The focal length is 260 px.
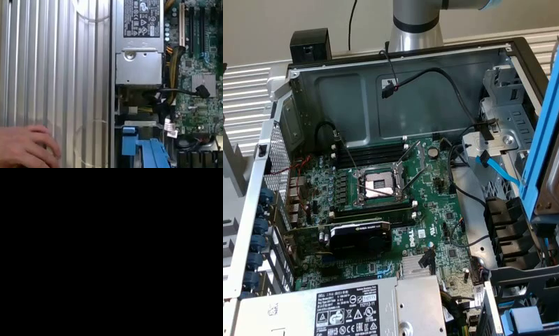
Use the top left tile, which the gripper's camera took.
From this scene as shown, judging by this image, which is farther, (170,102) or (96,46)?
(96,46)

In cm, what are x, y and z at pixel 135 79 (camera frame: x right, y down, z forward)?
(3.3, -0.7, 35.9)

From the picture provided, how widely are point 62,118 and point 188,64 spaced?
275 millimetres

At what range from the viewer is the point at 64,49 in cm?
55.7

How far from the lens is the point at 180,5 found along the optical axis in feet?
1.62

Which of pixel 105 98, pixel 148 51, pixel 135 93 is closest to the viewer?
pixel 148 51

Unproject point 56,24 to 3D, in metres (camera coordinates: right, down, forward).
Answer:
(-0.113, -0.124, 0.563)

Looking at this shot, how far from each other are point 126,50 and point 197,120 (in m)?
0.22

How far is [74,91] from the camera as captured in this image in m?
0.55

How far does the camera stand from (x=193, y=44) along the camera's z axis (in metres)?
0.50

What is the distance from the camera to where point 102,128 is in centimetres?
53.1

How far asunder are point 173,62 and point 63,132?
0.27 metres

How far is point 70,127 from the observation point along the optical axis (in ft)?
1.78

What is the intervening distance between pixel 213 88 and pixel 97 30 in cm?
25.9

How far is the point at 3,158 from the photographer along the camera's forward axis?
18.65 inches

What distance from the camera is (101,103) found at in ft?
1.76

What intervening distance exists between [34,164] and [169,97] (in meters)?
0.27

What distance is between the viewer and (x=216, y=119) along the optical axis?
1.573ft

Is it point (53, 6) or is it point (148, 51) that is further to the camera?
point (53, 6)

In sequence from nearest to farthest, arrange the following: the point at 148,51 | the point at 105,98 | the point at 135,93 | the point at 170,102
the point at 148,51
the point at 170,102
the point at 135,93
the point at 105,98

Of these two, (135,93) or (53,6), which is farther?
(53,6)

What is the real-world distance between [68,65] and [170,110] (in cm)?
23.5

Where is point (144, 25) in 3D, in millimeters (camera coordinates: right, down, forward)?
(45, -80, 362)
